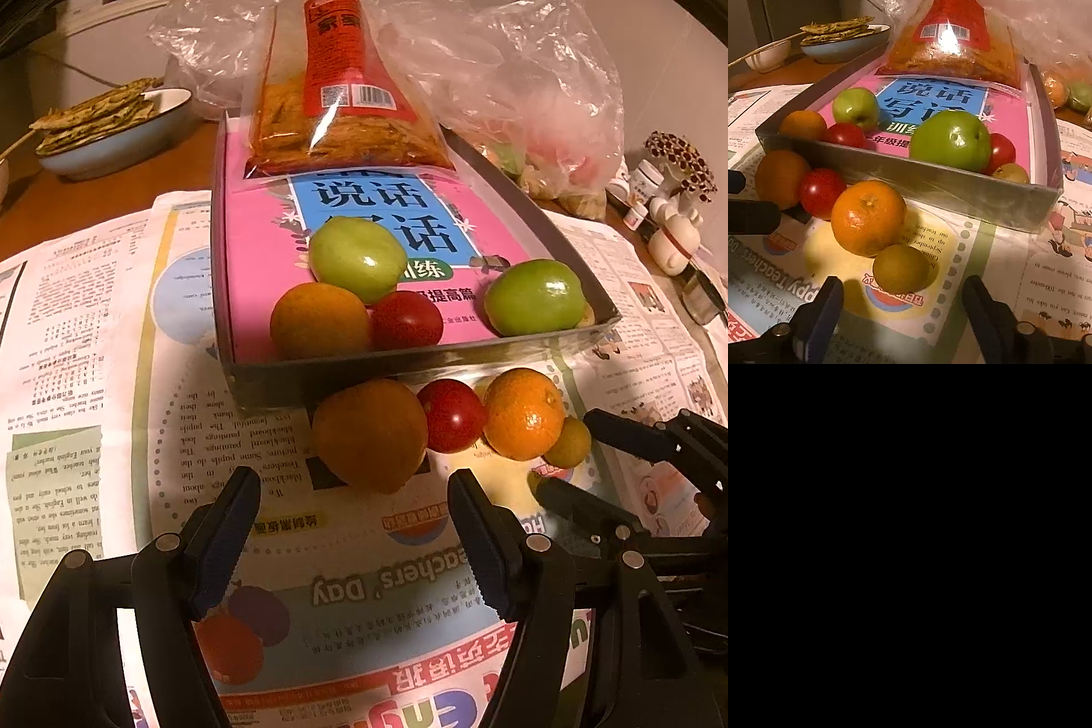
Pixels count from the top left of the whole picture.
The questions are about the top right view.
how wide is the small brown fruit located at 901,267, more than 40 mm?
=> no
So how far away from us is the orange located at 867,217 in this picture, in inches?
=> That's 4.6 in.
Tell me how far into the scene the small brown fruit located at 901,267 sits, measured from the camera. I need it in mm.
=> I'd say 111 mm.
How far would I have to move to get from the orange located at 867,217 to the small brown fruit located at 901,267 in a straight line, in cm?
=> ~2.9 cm
